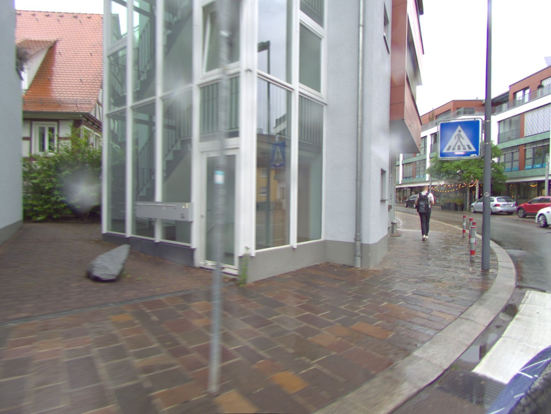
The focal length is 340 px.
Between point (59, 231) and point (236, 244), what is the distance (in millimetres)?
6955

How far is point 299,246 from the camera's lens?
6806 mm

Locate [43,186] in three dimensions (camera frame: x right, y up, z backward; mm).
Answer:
(-8424, 704, -11927)

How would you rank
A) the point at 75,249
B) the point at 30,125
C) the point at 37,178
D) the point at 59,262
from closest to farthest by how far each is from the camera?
the point at 59,262 → the point at 75,249 → the point at 37,178 → the point at 30,125

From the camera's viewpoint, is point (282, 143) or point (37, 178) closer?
point (282, 143)

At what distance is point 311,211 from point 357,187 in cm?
126

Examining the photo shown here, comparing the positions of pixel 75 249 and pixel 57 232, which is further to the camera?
pixel 57 232

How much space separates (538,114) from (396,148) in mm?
26493

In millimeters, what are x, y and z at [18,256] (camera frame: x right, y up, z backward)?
(-5024, -939, -6393)

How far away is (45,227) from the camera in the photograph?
34.0 feet

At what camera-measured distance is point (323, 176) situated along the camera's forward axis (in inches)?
300

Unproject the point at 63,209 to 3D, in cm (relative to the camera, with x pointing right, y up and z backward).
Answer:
(-786, -10, -1221)

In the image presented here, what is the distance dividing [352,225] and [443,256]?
2586mm

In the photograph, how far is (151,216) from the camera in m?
6.97

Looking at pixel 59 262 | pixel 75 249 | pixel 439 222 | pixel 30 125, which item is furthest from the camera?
pixel 439 222

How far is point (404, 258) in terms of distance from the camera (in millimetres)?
8172

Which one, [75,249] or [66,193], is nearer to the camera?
[75,249]

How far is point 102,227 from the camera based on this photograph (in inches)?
334

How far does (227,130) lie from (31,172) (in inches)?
503

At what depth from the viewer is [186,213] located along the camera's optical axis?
6.27 meters

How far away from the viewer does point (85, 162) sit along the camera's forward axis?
1250cm

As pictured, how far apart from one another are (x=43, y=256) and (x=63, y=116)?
951 centimetres

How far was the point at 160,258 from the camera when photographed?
6894mm
